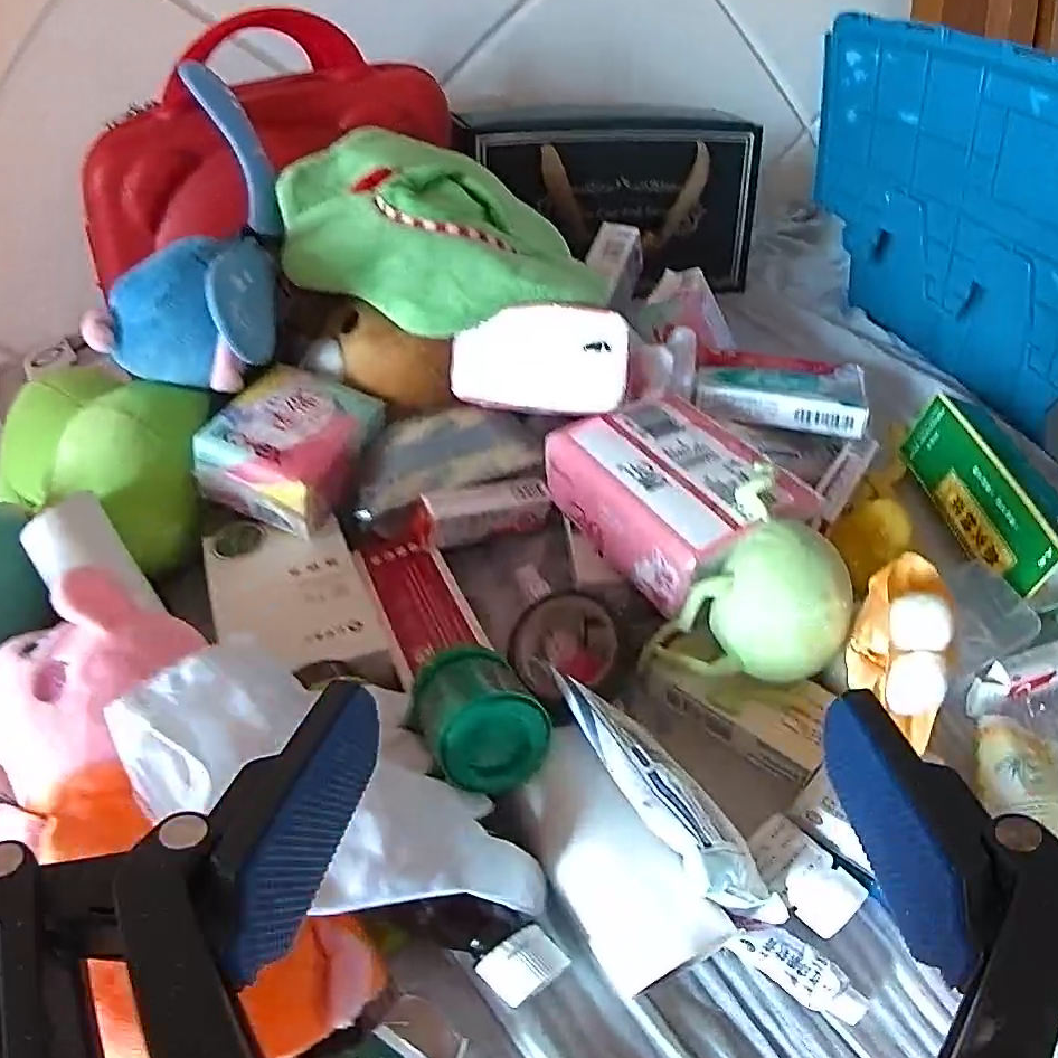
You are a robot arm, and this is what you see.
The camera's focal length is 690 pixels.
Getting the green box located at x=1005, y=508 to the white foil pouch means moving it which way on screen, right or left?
left
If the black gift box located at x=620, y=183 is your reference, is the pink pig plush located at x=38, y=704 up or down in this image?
down
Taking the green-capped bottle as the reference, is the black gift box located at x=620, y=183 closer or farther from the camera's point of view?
farther
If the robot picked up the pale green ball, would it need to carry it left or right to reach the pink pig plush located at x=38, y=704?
left
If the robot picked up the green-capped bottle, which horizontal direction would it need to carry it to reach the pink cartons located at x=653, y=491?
right
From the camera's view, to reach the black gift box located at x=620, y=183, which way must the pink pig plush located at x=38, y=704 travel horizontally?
right
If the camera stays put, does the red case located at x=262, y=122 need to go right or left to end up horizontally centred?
right
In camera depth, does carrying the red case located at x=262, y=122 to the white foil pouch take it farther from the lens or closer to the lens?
closer
